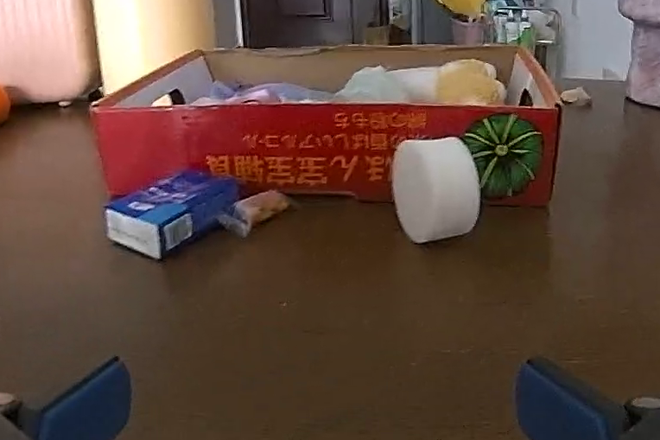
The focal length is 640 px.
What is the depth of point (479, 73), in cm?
54.1
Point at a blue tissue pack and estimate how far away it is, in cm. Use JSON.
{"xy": [171, 212], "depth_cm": 37.2}
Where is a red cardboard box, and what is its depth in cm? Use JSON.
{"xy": [324, 150], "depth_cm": 41.4}
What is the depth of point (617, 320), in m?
0.288
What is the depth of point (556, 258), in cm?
34.7
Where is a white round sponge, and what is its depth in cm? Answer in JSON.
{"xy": [437, 192], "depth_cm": 34.2}
